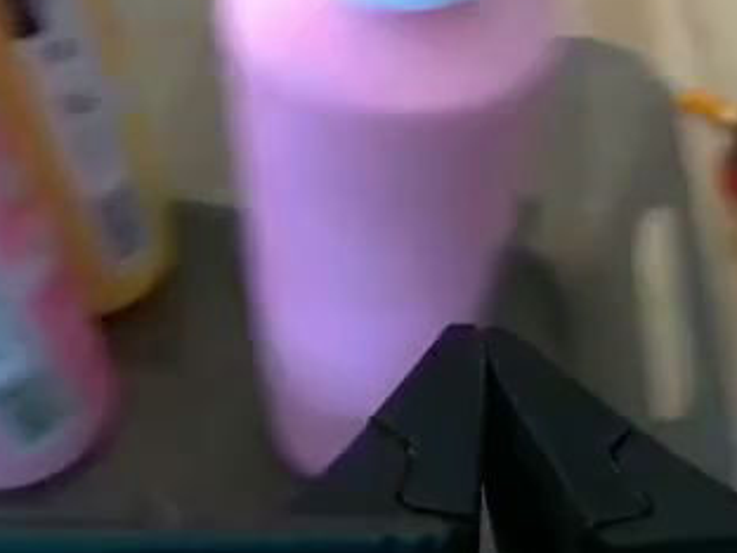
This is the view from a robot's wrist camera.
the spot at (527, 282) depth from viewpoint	0.250 meters
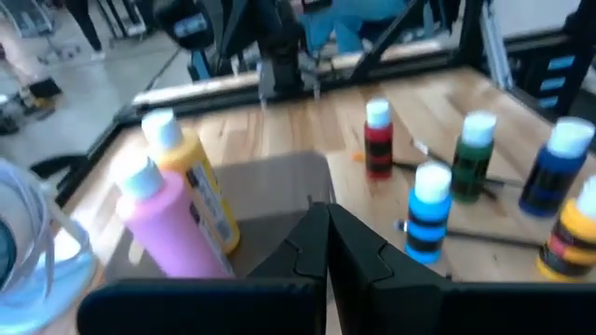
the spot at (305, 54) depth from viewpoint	0.643 meters
